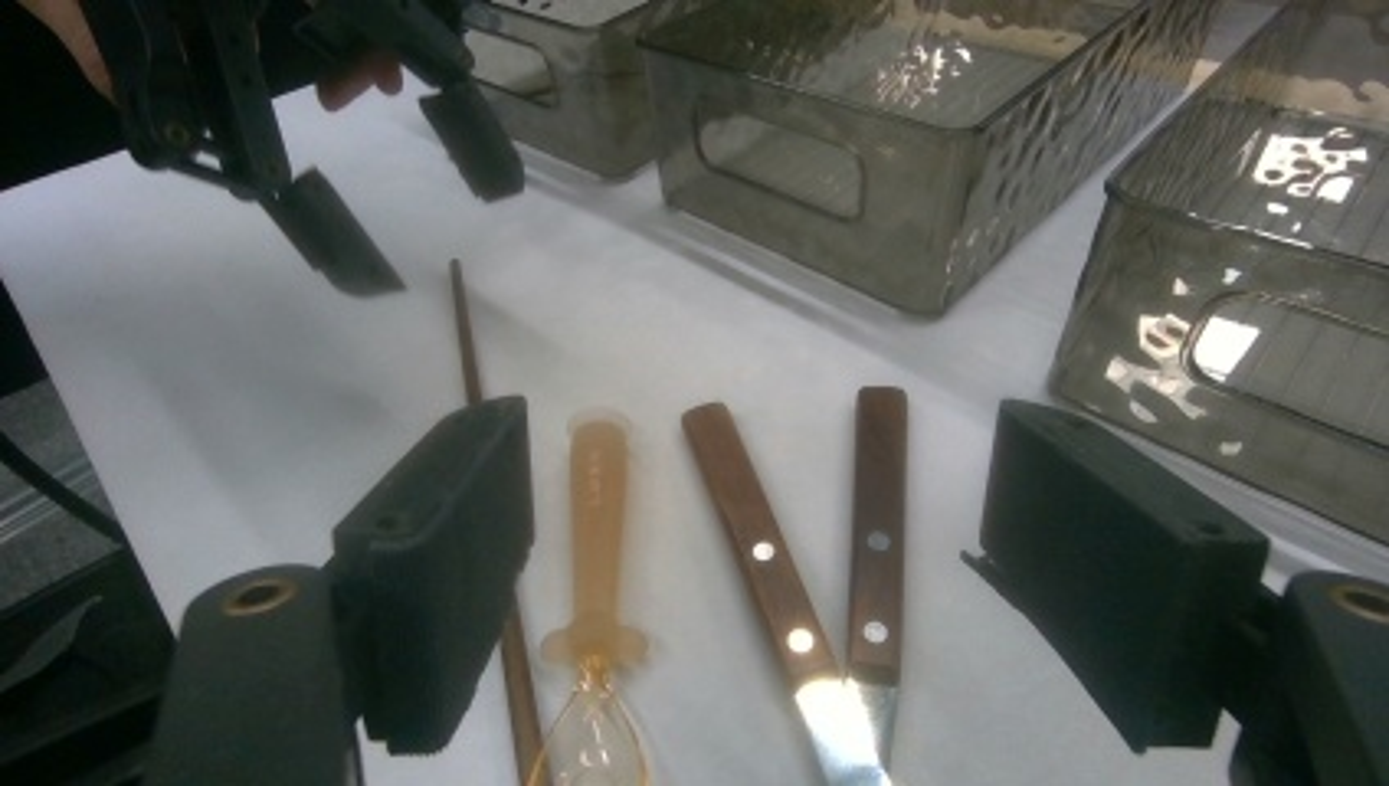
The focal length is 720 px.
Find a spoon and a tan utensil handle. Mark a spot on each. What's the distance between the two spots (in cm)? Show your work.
Spoon: pixel (591, 754), depth ≈ 17.3 cm
Tan utensil handle: pixel (804, 650), depth ≈ 17.6 cm
Difference in the image plane ≈ 5.8 cm
Depth difference = 17.6 − 17.3 = 0.3 cm
Straight-line distance = √(difference in the image plane² + depth difference²) = √(5.8² + 0.3²) = 5.8 cm
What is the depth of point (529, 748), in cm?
17.5
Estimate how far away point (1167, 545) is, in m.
0.070
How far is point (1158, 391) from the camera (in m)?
0.207
